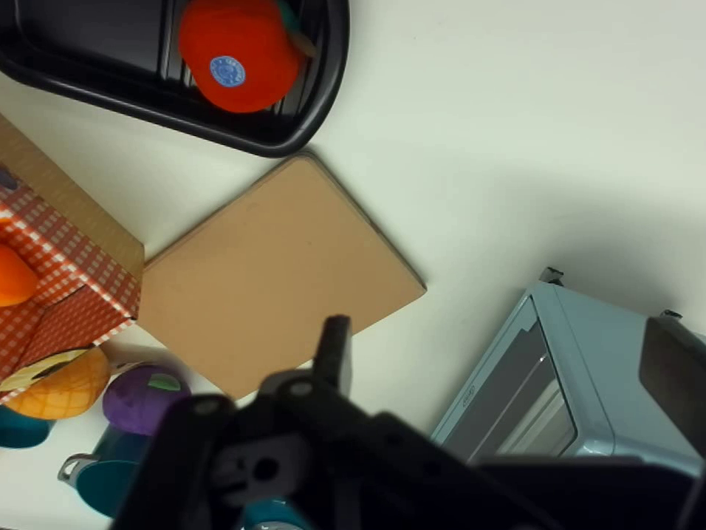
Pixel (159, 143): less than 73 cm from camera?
Yes
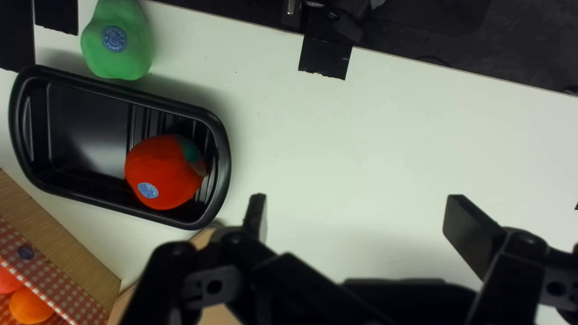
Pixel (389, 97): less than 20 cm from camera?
No
